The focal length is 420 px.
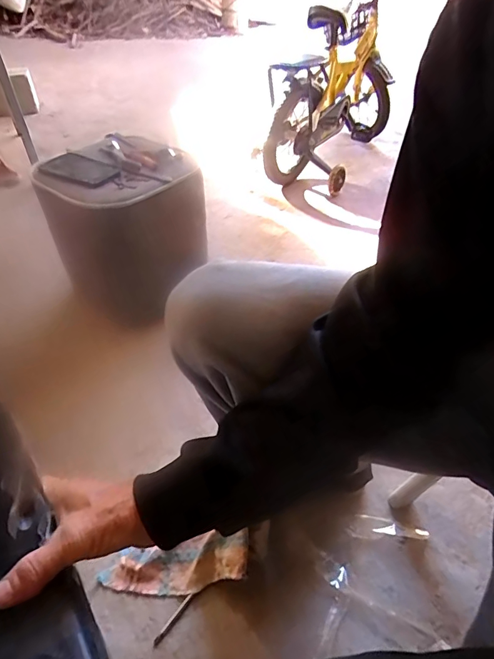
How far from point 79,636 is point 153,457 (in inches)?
18.18

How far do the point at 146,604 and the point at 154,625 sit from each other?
29mm

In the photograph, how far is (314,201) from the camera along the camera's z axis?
1.42 m

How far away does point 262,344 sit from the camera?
34.8cm

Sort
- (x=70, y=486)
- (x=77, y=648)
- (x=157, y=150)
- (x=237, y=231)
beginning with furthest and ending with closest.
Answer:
(x=237, y=231) → (x=157, y=150) → (x=70, y=486) → (x=77, y=648)

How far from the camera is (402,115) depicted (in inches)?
68.18

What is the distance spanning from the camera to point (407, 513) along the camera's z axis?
668 millimetres

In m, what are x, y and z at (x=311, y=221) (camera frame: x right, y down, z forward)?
(0.201, -0.336, 1.290)

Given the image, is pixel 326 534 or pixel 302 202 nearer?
pixel 326 534

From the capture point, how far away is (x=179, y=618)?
1.819ft

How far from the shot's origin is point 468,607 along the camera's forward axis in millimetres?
575

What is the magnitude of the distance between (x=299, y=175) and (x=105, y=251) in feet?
3.07

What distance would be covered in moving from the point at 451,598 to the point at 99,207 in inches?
32.83

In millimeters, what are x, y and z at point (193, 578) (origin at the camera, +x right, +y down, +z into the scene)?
(-75, 347, 581)

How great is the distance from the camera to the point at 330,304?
358 mm

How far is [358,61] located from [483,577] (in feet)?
5.11

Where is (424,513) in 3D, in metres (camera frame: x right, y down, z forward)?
(0.284, 0.294, 0.667)

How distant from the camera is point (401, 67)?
156.8 centimetres

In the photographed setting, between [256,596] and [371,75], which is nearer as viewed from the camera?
[256,596]

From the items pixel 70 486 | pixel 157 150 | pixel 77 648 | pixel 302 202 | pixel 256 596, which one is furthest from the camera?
pixel 302 202

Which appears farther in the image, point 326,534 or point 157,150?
point 157,150

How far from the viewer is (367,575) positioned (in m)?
0.60

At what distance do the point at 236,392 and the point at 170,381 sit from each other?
51.3cm
